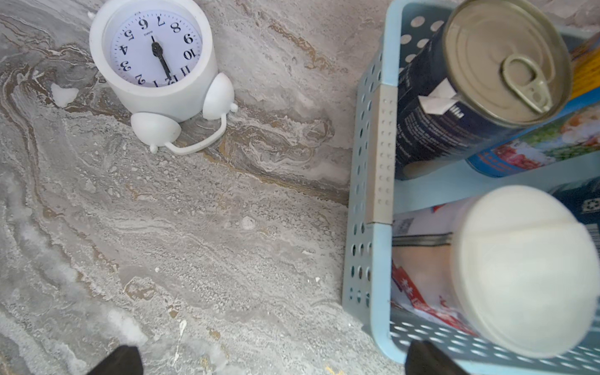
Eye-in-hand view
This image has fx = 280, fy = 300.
<question>How far are the spot at (269, 271) and the spot at (487, 370) from each other, in centimetres?</question>
<answer>Approx. 14.0 cm.</answer>
<question>Please report the distance between the lens and the spot at (269, 271). I need it in centimetres.</question>
<answer>Approx. 22.1 cm.</answer>
<question>Would the spot at (188, 308) be more than 33 cm from the camera in this shot? Return a boolean.</question>
<answer>False</answer>
<question>Work out how far the spot at (330, 90) is from the camera's viewpoint. I need it in centimetres.</question>
<answer>Approx. 26.2 cm.</answer>
<question>Does the gap between the lens and the spot at (100, 126) exceed 10 cm? Return a boolean.</question>
<answer>True</answer>
<question>Is it the spot at (487, 370) or the spot at (264, 295) that's farther from the camera?</question>
<answer>The spot at (264, 295).</answer>
